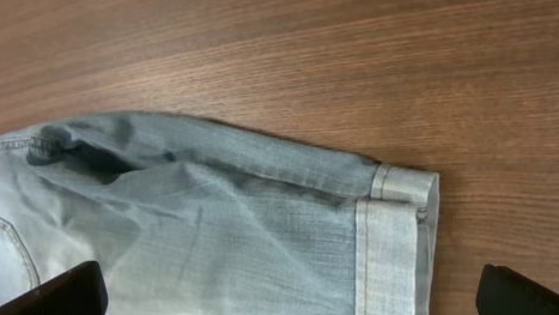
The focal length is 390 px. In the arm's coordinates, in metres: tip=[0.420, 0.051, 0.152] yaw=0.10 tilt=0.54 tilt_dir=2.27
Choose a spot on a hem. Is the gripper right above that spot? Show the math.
Hem: pixel (393, 249)
Spot straight below the gripper: (376, 203)
Error right in the image ≈ 0.010 m
Error up in the image ≈ -0.025 m
Image right, in the arm's axes = (cos(yaw), sin(yaw)) = (cos(0.10), sin(0.10)) = (0.995, 0.100)
Image up, in the arm's axes = (-sin(yaw), cos(yaw)) = (-0.100, 0.995)
Move = error right × image right + error up × image up = 0.010 × (0.995, 0.100) + (-0.025) × (-0.100, 0.995) = (0.012, -0.024) m
Target = tip + move = (0.420, 0.051) + (0.012, -0.024) = (0.432, 0.027) m
Length of the move = √(0.012² + (-0.024)²) = 0.027 m
Lined up (within 0.02 m)? 0.027 ≥ 0.02, so no
